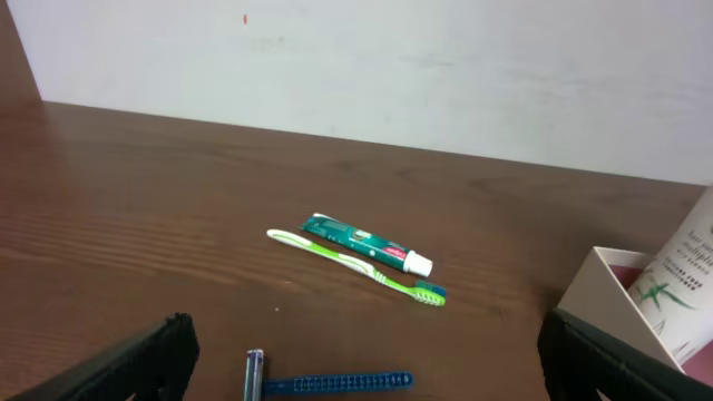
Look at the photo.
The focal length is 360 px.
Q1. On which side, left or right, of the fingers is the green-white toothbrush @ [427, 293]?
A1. right

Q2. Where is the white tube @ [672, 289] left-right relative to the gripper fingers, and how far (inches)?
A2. 7.9 right

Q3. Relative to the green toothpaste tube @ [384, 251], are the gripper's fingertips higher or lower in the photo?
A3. lower

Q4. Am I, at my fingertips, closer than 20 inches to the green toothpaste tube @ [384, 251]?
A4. yep

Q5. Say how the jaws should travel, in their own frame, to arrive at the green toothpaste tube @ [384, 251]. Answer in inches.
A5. 1.0 right / 4.9 down / 8.8 forward

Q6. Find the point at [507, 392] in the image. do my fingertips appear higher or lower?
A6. higher

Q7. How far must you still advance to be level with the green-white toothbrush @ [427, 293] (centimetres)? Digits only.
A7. 18.3

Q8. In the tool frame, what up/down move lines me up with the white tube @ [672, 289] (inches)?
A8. 3.1 down

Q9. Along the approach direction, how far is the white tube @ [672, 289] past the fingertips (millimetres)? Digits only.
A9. 111

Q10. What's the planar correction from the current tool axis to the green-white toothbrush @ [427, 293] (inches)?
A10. 2.4 right / 5.6 down

